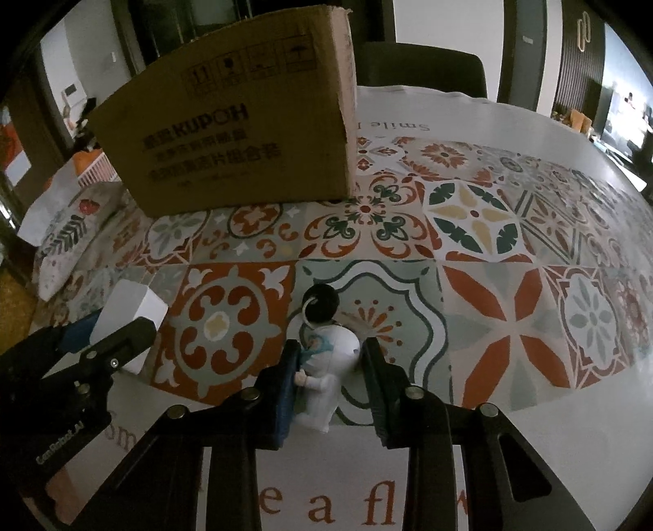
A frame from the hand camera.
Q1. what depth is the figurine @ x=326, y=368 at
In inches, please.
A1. About 4.0 in.

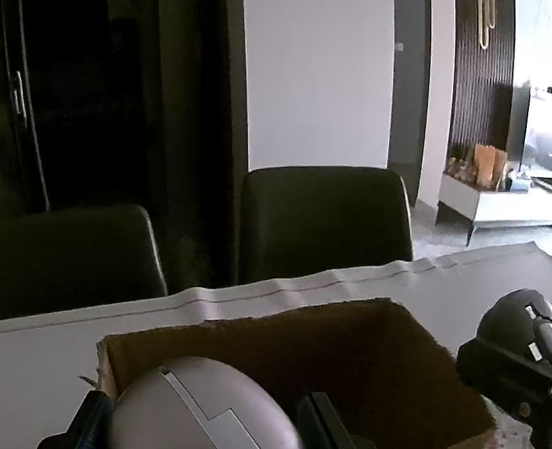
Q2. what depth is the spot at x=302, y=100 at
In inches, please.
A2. About 55.3 in.

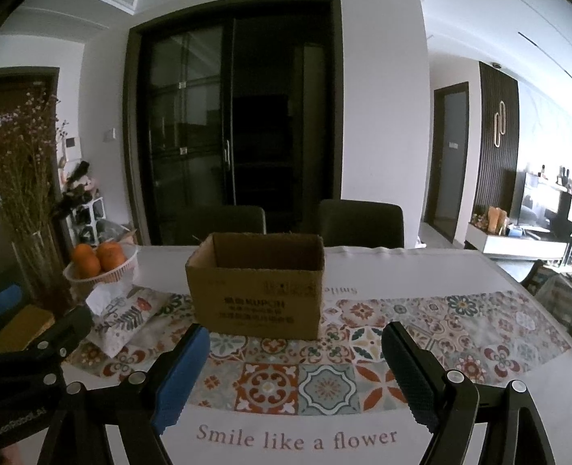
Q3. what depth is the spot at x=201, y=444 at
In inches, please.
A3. About 9.0 in.

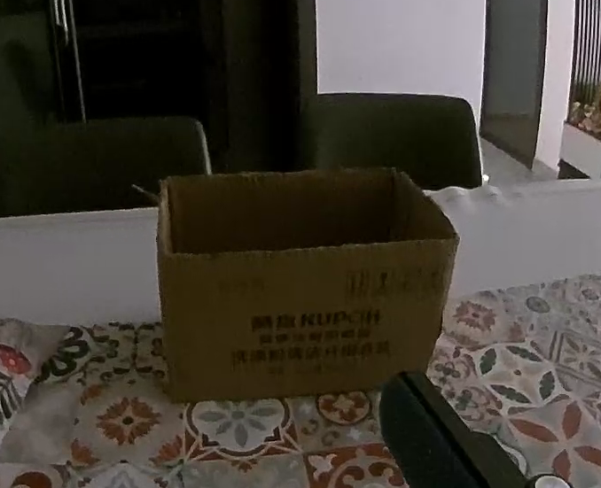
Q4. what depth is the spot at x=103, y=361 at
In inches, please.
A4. About 19.1 in.

